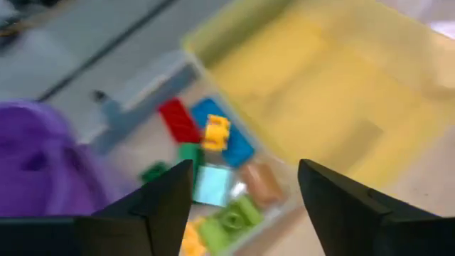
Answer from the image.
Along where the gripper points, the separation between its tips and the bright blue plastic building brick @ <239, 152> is 13.7 centimeters.
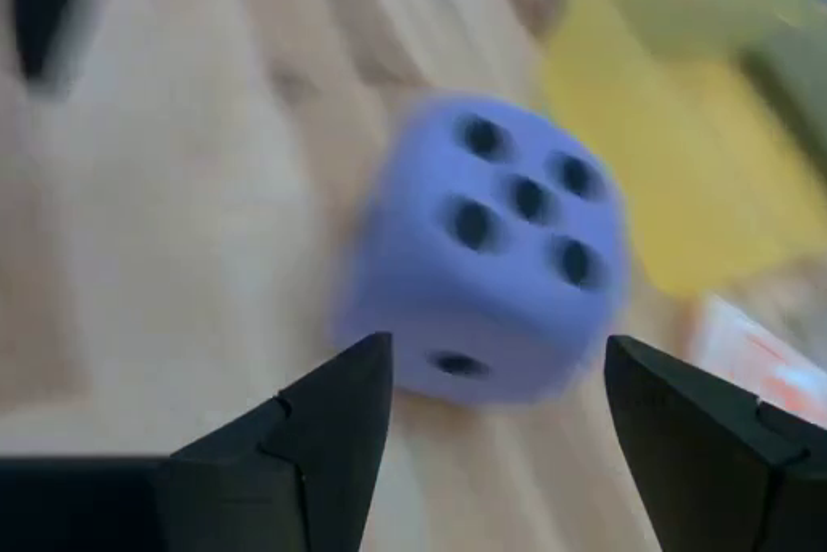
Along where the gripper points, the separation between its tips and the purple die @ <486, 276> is 3.0 centimeters.
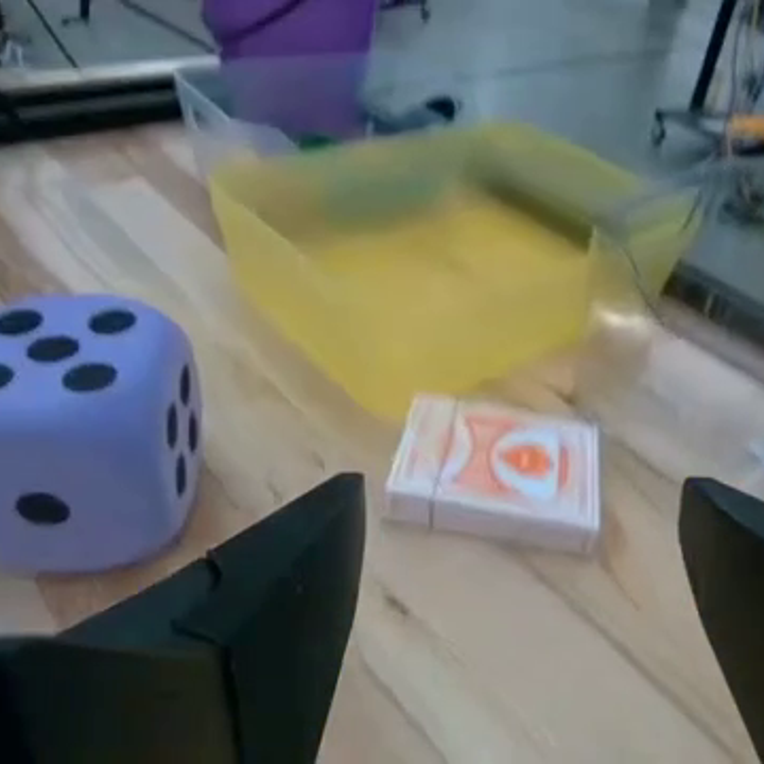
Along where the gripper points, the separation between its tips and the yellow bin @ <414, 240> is 40.9 centimeters.
